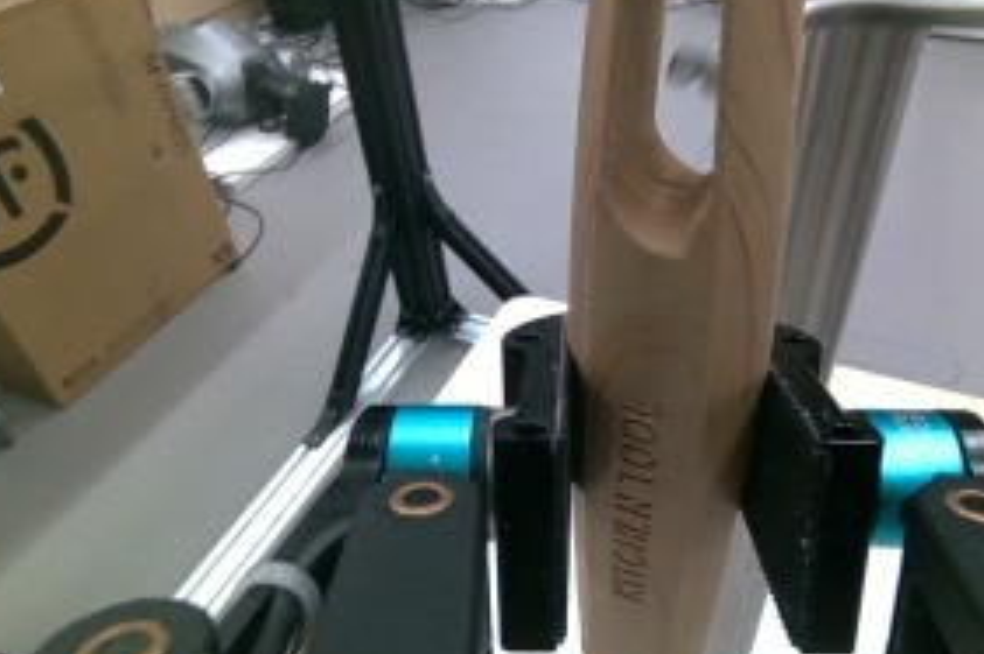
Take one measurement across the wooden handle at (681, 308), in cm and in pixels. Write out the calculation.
True span ≈ 2.3 cm
Edge pixels: (572, 302), (771, 314)
Span in pixels = √((771 - 572)² + (314 - 302)²) = 199 px
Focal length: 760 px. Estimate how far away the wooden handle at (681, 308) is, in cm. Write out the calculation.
Distance = focal length · true span / span in pixels = 760 · 2.3 / 199 = 8.8 cm
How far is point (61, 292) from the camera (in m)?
1.365
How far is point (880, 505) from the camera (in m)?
0.080
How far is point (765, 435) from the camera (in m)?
0.093
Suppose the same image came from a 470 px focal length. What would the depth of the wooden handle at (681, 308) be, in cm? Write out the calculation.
Distance = focal length · true span / span in pixels = 470 · 2.3 / 199 = 5.4 cm
